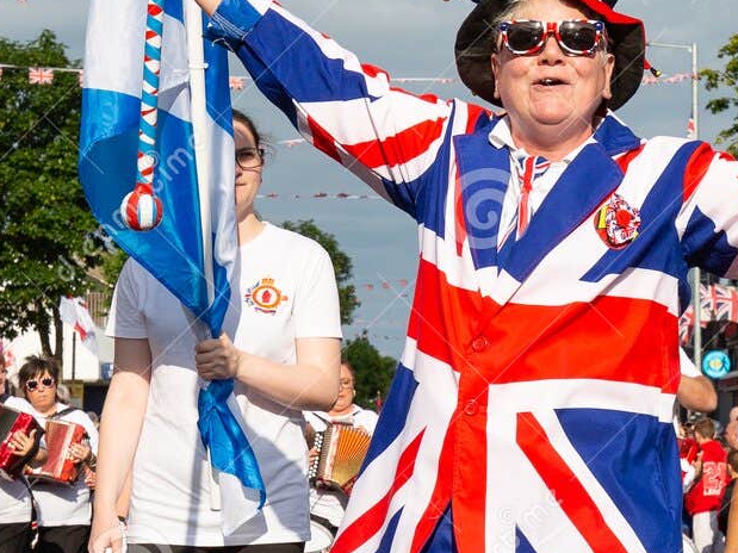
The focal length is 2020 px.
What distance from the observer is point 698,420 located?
22.1m

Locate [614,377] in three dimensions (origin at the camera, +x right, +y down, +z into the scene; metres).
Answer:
(0.43, 0.18, 3.56)

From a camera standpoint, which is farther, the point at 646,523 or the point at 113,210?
the point at 113,210

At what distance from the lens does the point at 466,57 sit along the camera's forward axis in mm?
4025

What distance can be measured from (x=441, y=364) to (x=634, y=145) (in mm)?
540

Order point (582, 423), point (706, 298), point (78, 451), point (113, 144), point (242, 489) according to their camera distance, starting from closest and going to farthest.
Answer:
point (582, 423) → point (113, 144) → point (242, 489) → point (78, 451) → point (706, 298)

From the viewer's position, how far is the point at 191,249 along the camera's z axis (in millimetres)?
4658

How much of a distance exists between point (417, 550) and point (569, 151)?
2.54ft

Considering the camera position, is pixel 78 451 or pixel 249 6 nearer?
pixel 249 6

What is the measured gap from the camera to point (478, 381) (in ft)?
11.8

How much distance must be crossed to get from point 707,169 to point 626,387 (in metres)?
0.41

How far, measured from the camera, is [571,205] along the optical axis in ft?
11.9

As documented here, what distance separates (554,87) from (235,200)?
153cm

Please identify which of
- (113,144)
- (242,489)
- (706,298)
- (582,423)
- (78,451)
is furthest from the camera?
(706,298)

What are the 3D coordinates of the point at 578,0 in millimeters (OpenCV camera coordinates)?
(382, -502, 3742)

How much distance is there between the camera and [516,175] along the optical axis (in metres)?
3.68

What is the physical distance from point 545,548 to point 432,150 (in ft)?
2.53

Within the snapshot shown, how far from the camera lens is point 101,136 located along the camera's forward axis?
14.1 feet

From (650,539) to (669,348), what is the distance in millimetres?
357

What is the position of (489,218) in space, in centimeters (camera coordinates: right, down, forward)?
(22, -10, 367)

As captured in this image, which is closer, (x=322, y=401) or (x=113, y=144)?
(x=113, y=144)

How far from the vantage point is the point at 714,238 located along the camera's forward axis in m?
3.60

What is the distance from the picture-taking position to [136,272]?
5552mm
